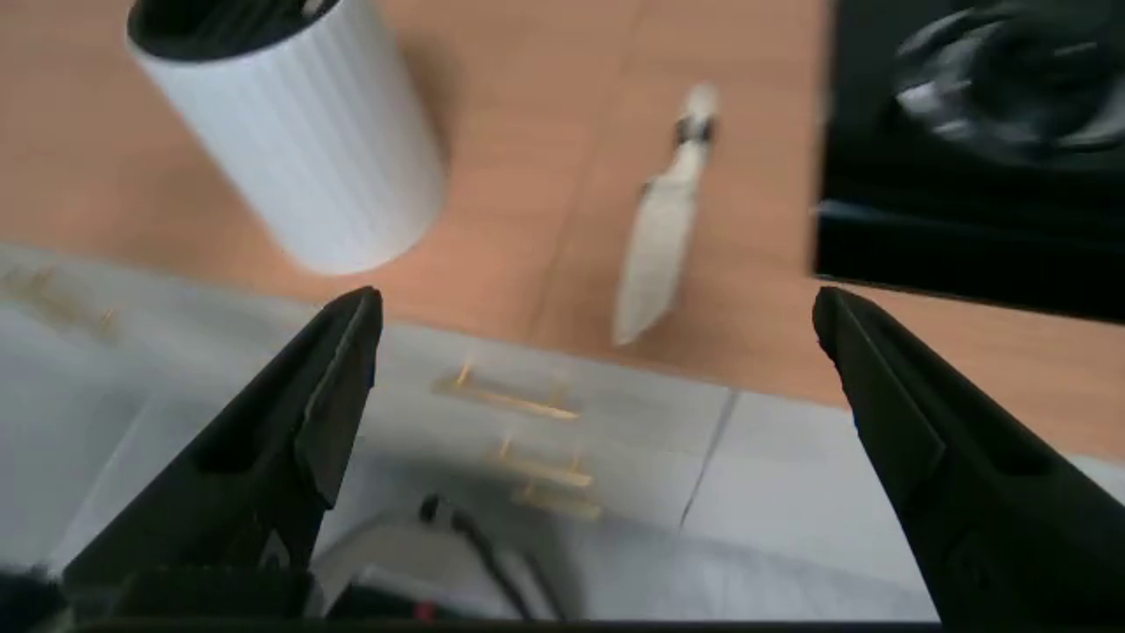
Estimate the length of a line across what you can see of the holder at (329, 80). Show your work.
Real size: about 13.8 cm
Edge pixels: (220, 165), (389, 34)
Size in pixels = sqrt((389 - 220)^2 + (165 - 34)^2) = 214 px
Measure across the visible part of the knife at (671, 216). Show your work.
Real size: about 4.7 cm
Edge pixels: (639, 208), (693, 223)
Size in pixels = sqrt((693 - 639)^2 + (223 - 208)^2) = 56 px
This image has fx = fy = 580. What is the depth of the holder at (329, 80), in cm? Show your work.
Depth = focal length * real size / size in pixels = 580 * 13.8 / 214 = 37.4 cm
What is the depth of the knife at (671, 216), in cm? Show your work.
Depth = focal length * real size / size in pixels = 580 * 4.7 / 56 = 48.7 cm
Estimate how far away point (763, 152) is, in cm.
50.7
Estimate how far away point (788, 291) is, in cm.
44.2
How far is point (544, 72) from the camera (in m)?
0.585
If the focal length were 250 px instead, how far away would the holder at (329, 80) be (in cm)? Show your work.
Depth = focal length * real size / size in pixels = 250 * 13.8 / 214 = 16.1 cm
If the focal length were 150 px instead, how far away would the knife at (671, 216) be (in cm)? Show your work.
Depth = focal length * real size / size in pixels = 150 * 4.7 / 56 = 12.6 cm
